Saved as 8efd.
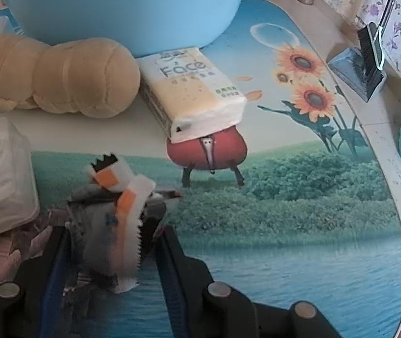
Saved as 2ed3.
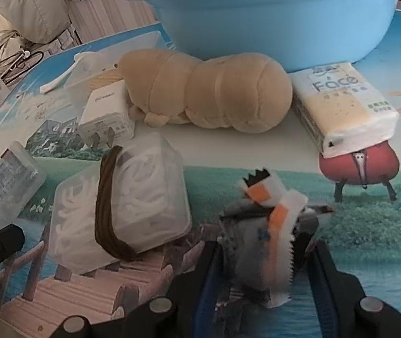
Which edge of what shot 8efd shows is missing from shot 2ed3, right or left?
right
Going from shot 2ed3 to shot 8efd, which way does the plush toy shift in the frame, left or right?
left
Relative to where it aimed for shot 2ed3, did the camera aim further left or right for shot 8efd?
right
